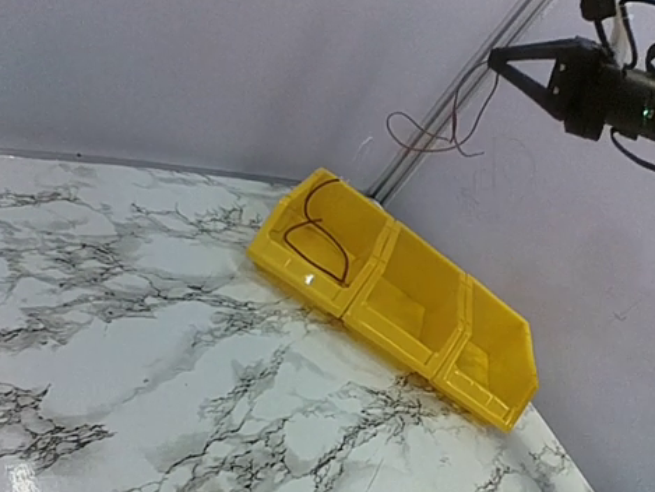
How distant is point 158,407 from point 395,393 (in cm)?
25.6

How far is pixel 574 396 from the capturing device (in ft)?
2.045

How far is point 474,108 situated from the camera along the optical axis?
0.768 m

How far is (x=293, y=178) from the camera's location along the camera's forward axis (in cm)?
74.9

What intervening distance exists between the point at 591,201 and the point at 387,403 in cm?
43.3

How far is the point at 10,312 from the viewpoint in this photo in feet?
1.006

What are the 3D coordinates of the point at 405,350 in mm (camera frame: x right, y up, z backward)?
(83, -110, -487)

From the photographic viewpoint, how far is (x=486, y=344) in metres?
0.635

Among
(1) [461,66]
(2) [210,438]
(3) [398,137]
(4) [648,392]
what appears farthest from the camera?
(3) [398,137]

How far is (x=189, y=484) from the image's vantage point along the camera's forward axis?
0.954 feet

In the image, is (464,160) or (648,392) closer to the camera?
(648,392)

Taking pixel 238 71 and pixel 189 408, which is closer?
pixel 189 408

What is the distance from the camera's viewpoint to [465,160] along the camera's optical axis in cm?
77.8

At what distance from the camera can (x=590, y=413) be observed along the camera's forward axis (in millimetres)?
603

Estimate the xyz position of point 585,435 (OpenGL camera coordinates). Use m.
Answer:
(0.394, -0.284, -0.603)

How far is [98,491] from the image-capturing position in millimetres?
251

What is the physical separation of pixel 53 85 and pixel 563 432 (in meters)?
0.827

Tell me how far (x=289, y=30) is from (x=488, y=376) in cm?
52.0

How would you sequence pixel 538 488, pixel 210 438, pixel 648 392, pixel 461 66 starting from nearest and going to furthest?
1. pixel 210 438
2. pixel 538 488
3. pixel 648 392
4. pixel 461 66

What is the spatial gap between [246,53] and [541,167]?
46.8cm

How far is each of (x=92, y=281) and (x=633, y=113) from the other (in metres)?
0.474

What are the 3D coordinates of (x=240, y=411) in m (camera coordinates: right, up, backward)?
(-0.071, -0.133, -0.362)
